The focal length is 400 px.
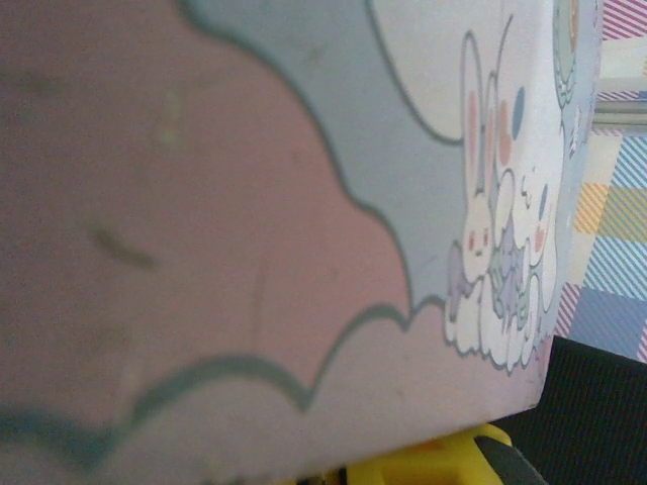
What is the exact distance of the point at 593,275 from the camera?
633mm

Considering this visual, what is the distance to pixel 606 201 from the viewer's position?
65.1cm

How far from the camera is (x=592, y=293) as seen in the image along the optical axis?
62.7 cm

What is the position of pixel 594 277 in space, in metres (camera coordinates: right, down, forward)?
(0.446, 0.054, 0.632)

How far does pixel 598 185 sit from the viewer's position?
2.172ft

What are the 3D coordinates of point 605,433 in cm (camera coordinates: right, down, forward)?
(30.9, 20.5, 42.3)

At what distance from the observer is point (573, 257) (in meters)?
0.654

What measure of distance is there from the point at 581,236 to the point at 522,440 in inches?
14.55

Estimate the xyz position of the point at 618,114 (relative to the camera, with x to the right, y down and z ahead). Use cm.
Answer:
(49.8, -21.4, 65.1)

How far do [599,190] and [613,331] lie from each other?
0.233 meters

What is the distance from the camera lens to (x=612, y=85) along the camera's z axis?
609 mm

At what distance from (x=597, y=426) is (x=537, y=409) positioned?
58 mm

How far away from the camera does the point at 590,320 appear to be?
62.0 cm

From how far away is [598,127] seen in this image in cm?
68.0

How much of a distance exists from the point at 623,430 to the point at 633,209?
0.377m

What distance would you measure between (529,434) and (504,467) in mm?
500

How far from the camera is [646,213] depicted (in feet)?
2.027
